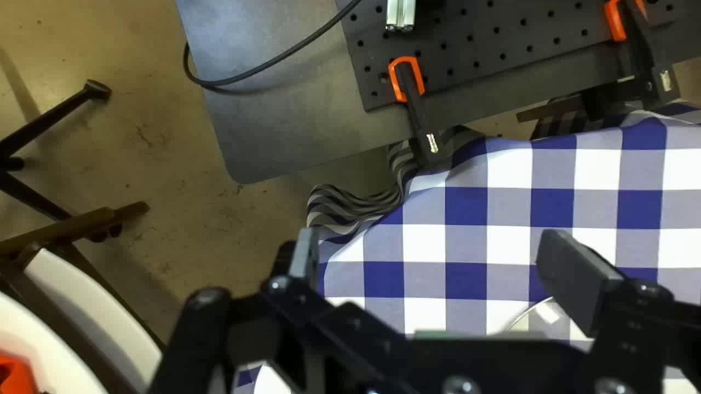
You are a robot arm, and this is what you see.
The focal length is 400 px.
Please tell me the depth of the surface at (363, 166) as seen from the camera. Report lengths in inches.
49.4 in
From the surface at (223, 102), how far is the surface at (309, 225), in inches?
9.7 in
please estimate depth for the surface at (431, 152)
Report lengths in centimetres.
42.2 cm
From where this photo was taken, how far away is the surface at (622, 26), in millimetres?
398 mm
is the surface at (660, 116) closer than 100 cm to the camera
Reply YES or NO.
YES
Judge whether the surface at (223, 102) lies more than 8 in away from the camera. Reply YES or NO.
YES
